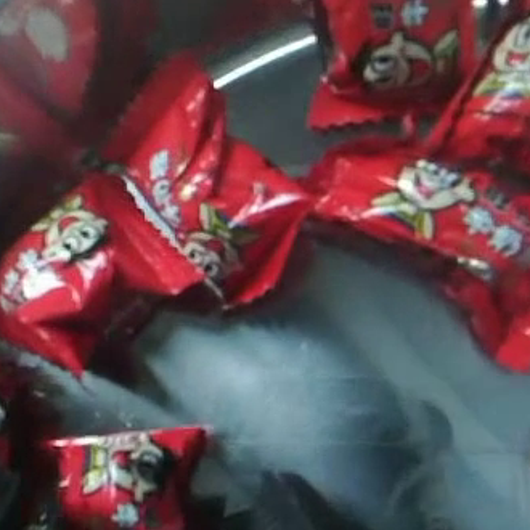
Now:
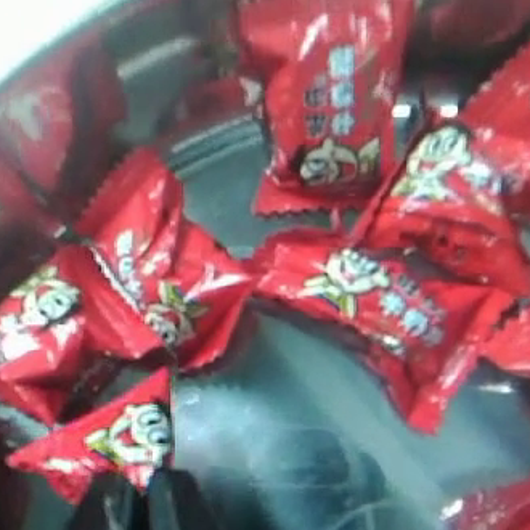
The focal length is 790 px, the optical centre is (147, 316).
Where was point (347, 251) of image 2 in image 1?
[422, 162]
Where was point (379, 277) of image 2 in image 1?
[463, 189]
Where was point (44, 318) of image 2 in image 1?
[68, 253]
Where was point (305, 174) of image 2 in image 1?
[370, 76]
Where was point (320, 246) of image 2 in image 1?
[389, 158]
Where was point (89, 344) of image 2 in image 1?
[119, 281]
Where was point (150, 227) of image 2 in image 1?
[188, 145]
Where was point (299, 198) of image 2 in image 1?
[361, 107]
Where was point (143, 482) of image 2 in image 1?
moved
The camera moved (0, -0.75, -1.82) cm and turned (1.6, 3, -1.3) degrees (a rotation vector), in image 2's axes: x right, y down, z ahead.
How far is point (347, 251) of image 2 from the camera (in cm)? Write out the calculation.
In image 1: (422, 162)
Lens distortion: small
With the camera's turn undone = (422, 162) rotated by (-1.6, -3, 1.3) degrees = (378, 193)
Parallax in y = 193 - 251 = -58 px
Pixels from centre = 193 - 316 = -123 px
Depth = (focal length · move down - pixels from centre · move ahead) / parallax = (790 · (-0.75) - (-123) · (-1.82)) / (-58) = (-592.5 - 223.86) / (-58) = -816.36 / (-58) = 14.1 cm
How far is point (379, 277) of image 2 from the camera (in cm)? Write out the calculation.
In image 1: (463, 189)
Lens distortion: small
With the camera's turn undone = (463, 189) rotated by (-1.6, -3, 1.3) degrees = (417, 220)
Parallax in y = 220 - 277 = -57 px
Pixels from centre = 220 - 316 = -96 px
Depth = (focal length · move down - pixels from centre · move ahead) / parallax = (790 · (-0.75) - (-96) · (-1.82)) / (-57) = (-592.5 - 174.72) / (-57) = -767.22 / (-57) = 13.5 cm
